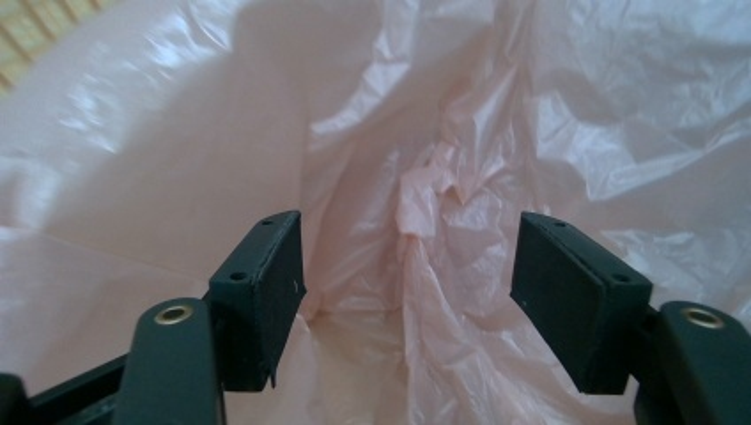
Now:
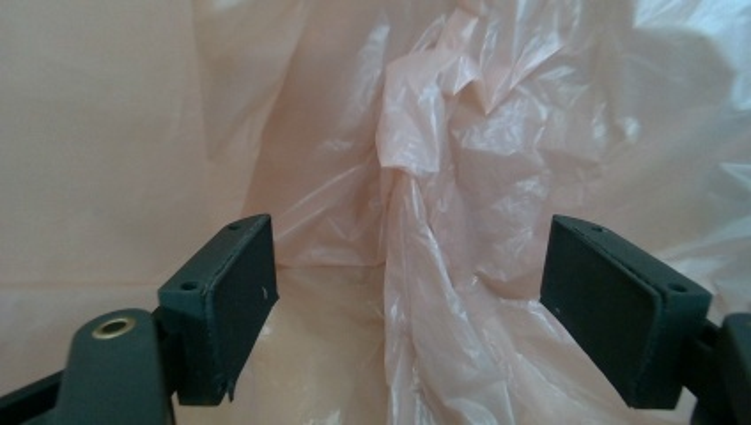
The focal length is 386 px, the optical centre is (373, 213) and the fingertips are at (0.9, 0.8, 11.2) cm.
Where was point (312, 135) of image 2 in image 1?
[350, 219]
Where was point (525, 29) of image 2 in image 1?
[481, 154]
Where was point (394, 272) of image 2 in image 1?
[409, 299]
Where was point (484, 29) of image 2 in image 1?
[458, 153]
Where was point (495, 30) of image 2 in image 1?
[464, 155]
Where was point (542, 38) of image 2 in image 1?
[493, 159]
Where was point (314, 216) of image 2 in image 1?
[349, 275]
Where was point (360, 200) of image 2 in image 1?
[382, 264]
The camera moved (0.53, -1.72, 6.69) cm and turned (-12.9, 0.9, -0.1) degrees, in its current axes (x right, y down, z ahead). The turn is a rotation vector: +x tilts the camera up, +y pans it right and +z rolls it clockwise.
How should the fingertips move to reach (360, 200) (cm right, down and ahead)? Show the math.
Match in image 1: (382, 264)
Lens distortion: small
Without the rotation = (382, 264) rotated by (12.9, -0.9, 0.1) degrees = (376, 177)
Parallax in y = 177 - 200 = -23 px
Pixels from centre = 177 - 213 = -36 px
Depth = (focal length · move down - pixels from centre · move ahead) / parallax = (386 · (-1.72) - (-36) · 6.69) / (-23) = (-663.92 - (-240.84)) / (-23) = -423.08 / (-23) = 18.4 cm
Right of the camera = (x - centre x) · depth / focal length = (360 - 373) · 18.4 / 386 = -0.6 cm
Down from the camera = (y - centre y) · depth / focal length = (200 - 213) · 18.4 / 386 = -0.6 cm
From the fingertips = (right, down, depth) - fingertips = (-0.6, -0.6, 18.4) - (0.9, 0.8, 11.2) = (-1.5, -1.4, 7.2) cm
Would the fingertips close on that exact spot? no
